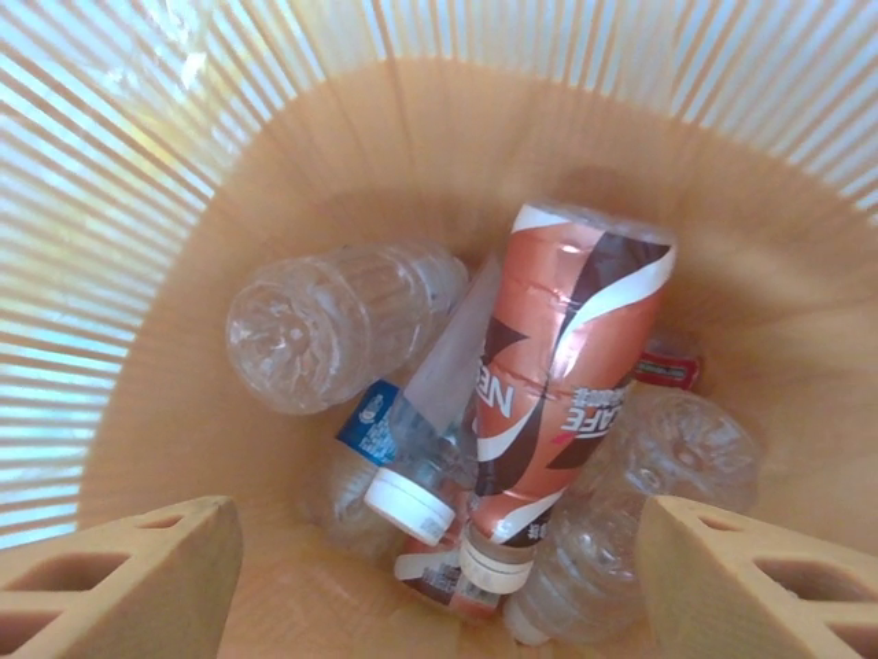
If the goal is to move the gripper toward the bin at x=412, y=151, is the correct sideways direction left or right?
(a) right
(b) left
b
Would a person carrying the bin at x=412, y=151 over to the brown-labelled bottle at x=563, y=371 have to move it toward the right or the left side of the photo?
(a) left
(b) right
b
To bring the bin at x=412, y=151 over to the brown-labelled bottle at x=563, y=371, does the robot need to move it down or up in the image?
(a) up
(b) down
b
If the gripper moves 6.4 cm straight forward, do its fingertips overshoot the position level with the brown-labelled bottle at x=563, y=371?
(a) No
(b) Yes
a
